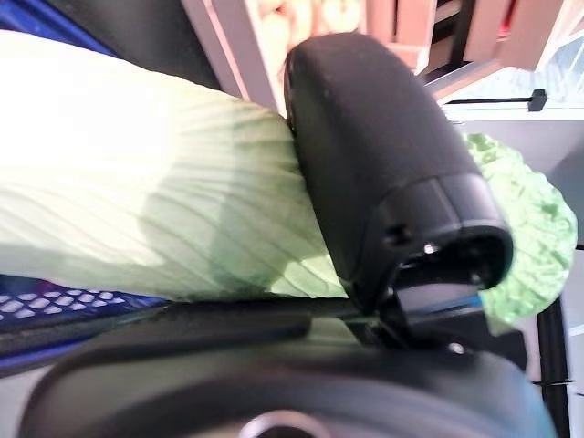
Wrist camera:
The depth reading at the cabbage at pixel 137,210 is 9.3 cm.
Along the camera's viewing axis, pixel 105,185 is 9.0 cm out.
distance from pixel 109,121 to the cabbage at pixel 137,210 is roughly 3.1 cm
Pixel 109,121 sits 9.2 cm from the camera.
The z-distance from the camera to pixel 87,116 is 9.0 cm.
